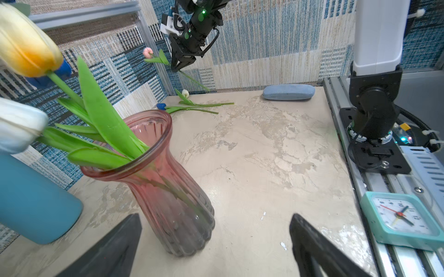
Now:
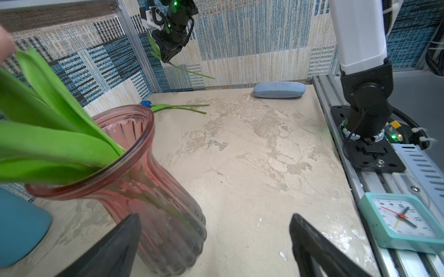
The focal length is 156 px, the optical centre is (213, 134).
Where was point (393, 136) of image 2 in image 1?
[403, 139]
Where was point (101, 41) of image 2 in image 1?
[123, 50]
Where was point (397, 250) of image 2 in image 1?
[394, 246]
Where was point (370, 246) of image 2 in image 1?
[368, 241]
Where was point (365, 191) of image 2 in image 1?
[367, 190]
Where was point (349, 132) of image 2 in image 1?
[356, 134]
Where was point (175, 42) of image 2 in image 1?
[192, 51]
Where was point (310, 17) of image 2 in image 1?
[319, 21]
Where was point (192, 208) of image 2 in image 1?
[202, 199]
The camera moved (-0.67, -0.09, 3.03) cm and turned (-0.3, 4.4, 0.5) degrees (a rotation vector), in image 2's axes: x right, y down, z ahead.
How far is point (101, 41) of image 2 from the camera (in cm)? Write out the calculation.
In image 1: (123, 50)
Lens distortion: small, but non-square pixels can throw off triangulation
Depth by eye ≈ 59.4 cm
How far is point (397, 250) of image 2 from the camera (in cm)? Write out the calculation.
In image 1: (394, 246)
Lens distortion: small, but non-square pixels can throw off triangulation
Depth by eye ≈ 20.4 cm
